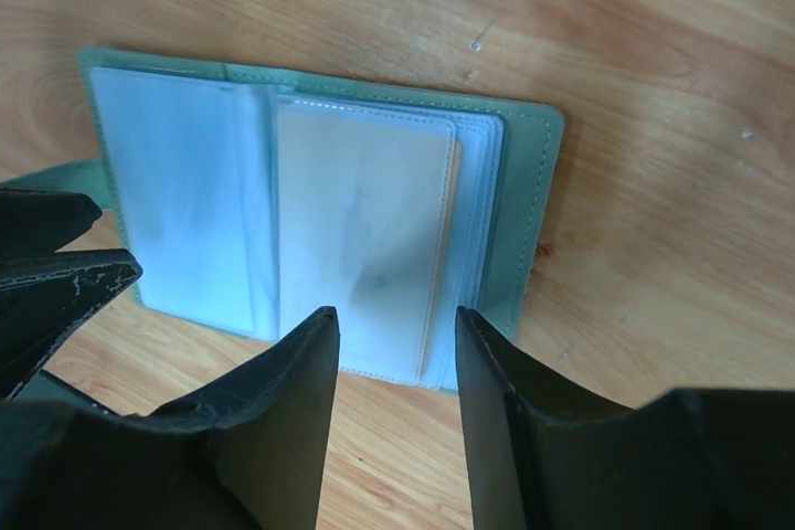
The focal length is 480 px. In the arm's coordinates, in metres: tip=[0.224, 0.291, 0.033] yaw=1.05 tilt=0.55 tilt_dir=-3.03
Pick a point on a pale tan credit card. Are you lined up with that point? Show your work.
Pale tan credit card: at (362, 222)
Where the gripper would land: (390, 301)
Offset right in the image ~ -0.008 m
Offset up in the image ~ 0.028 m
Image right, in the arm's axes = (cos(yaw), sin(yaw)) = (cos(1.05), sin(1.05)) = (0.498, 0.867)
Image up, in the arm's axes = (-sin(yaw), cos(yaw)) = (-0.867, 0.498)
Move = offset right * image right + offset up * image up = -0.008 * (0.498, 0.867) + 0.028 * (-0.867, 0.498) = (-0.028, 0.007) m
Goal = tip + move = (0.224, 0.291) + (-0.028, 0.007) = (0.196, 0.298) m
Distance to move = sqrt((-0.028)**2 + 0.007**2) = 0.029 m
Lined up (within 0.02 m)? 0.029 >= 0.02, so no
